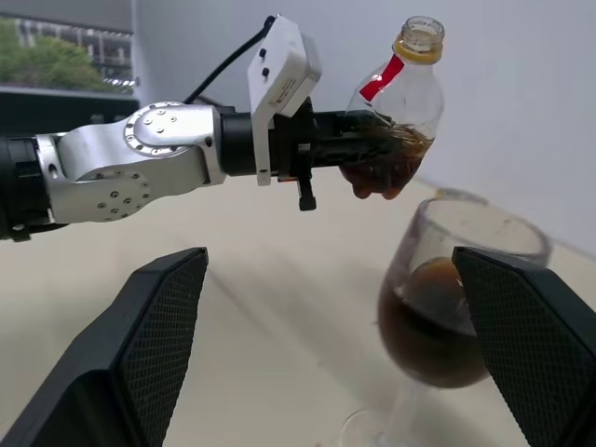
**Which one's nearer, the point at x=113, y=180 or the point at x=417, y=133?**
the point at x=113, y=180

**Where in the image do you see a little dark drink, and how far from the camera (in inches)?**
x=386, y=168, 11.5 inches

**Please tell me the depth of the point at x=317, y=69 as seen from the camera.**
8.0 inches

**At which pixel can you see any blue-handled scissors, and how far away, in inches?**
not found

